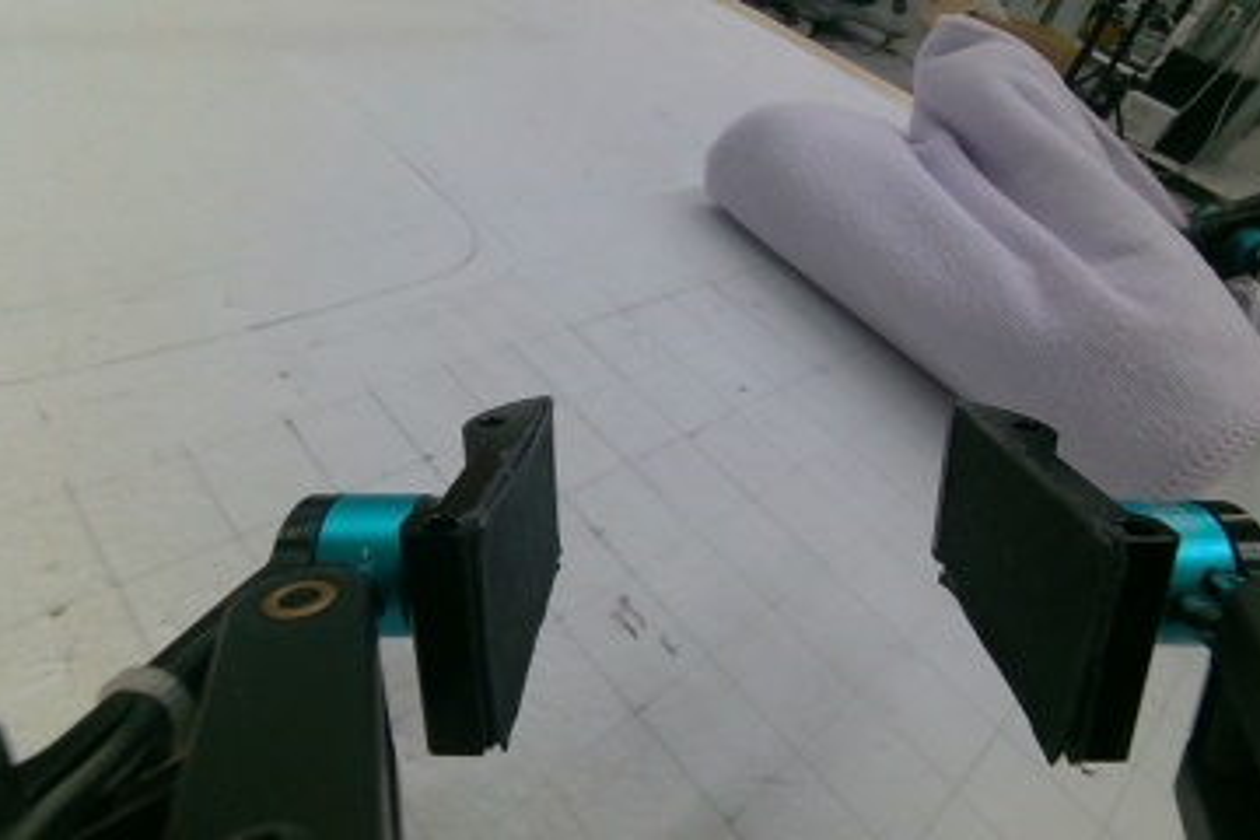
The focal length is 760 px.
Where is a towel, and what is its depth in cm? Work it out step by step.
Position in the image: (1016, 264)
Edges: (859, 113), (1249, 443)
Span in pixels = √((1249 - 859)² + (443 - 113)²) = 511 px
Actual span ≈ 15.9 cm
Depth = focal length × actual span / span in pixels = 760 × 15.9 / 511 = 23.6 cm
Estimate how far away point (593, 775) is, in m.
0.127
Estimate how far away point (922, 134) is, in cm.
26.3
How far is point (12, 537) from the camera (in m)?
0.129
